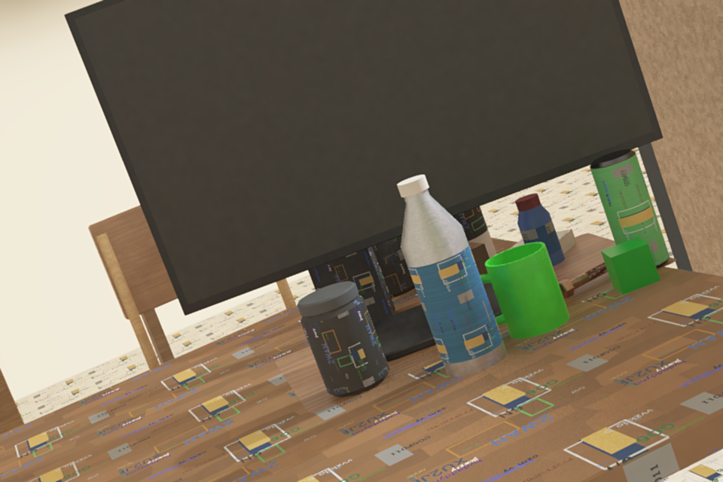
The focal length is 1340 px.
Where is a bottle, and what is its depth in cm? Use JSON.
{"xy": [538, 226], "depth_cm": 167.0}
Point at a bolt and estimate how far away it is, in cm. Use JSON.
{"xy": [581, 280], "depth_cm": 152.8}
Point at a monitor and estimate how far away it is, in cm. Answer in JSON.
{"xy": [345, 118], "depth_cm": 156.0}
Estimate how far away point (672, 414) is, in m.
1.088
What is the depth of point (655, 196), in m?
3.829
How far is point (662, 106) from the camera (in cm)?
209.5
